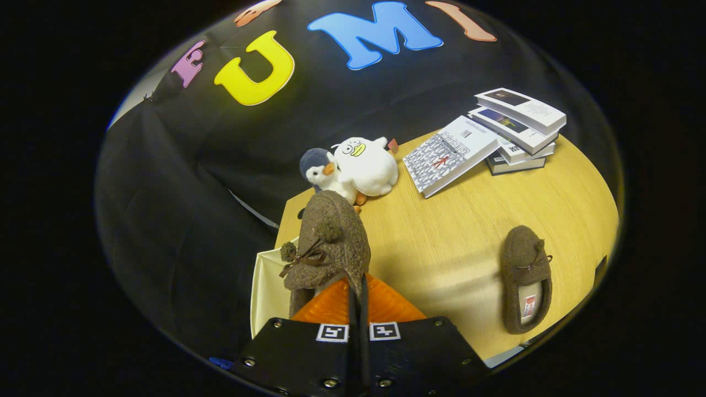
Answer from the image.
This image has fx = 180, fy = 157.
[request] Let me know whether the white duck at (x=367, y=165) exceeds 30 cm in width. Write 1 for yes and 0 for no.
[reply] 0
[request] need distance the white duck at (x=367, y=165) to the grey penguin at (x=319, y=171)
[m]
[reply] 0.123 m
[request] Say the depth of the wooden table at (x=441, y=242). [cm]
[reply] 34.5 cm
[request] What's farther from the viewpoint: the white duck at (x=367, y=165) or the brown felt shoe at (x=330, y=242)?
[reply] the white duck
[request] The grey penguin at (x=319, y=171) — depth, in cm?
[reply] 42.9 cm
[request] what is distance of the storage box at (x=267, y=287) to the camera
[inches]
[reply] 13.0 in
